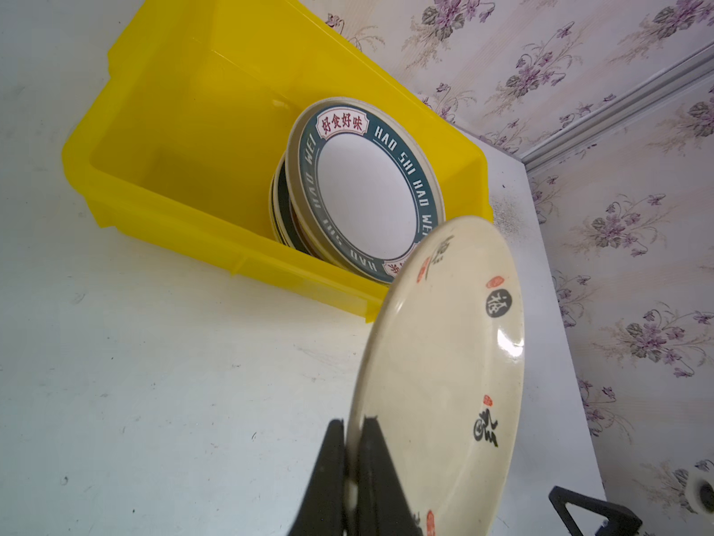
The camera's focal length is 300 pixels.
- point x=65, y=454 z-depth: 19.6 centimetres.
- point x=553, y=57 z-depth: 52.5 centimetres.
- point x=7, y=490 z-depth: 18.0 centimetres.
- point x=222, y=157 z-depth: 30.4 centimetres.
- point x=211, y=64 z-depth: 32.4 centimetres.
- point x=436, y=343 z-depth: 13.8 centimetres.
